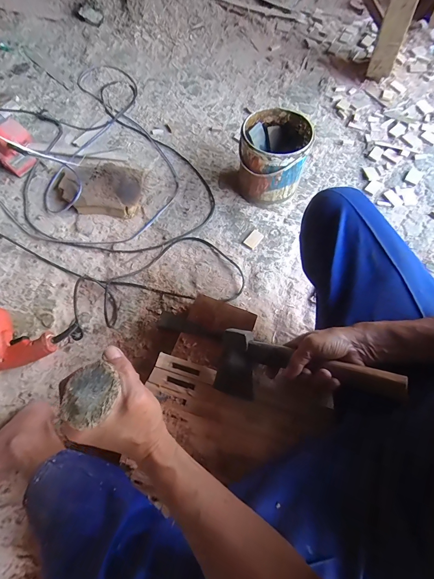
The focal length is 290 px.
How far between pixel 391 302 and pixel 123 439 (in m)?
0.412

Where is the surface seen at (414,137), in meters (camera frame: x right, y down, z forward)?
(0.664, -0.511, 0.982)

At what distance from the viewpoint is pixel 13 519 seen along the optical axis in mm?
573

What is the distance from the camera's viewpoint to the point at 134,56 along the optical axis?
3.686 feet

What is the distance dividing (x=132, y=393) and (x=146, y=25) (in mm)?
1426

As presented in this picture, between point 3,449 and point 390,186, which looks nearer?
point 3,449

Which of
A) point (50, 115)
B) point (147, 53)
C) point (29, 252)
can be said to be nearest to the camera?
point (29, 252)

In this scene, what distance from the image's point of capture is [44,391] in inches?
26.24

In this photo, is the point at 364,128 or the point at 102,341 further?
the point at 364,128

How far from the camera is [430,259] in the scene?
31.72 inches

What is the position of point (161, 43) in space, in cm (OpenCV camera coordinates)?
(-21.5, -96.0, 114.1)

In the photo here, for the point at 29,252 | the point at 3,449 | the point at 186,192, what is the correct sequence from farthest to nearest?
the point at 186,192 > the point at 29,252 > the point at 3,449

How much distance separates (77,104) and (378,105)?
106.2 centimetres

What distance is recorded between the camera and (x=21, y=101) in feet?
3.344

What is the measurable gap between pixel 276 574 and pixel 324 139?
1097mm

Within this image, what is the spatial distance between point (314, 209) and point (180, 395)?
0.411 metres

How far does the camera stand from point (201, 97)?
1.056 meters

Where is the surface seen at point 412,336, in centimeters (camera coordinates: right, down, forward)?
(26.6, 6.3, 39.7)

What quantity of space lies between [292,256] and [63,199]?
680 millimetres

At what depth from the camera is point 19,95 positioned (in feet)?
3.424

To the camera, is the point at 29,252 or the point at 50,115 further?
the point at 50,115

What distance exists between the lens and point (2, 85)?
3.518 feet

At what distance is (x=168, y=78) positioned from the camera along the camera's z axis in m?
1.084
